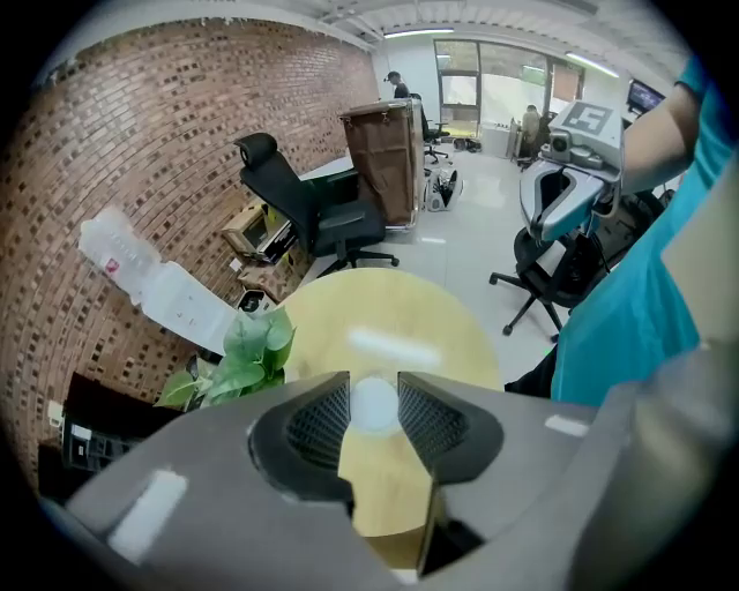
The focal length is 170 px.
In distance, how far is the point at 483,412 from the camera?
0.179 ft

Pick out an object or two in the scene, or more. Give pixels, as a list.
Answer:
- bottle (372,398)

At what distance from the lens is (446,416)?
66 millimetres
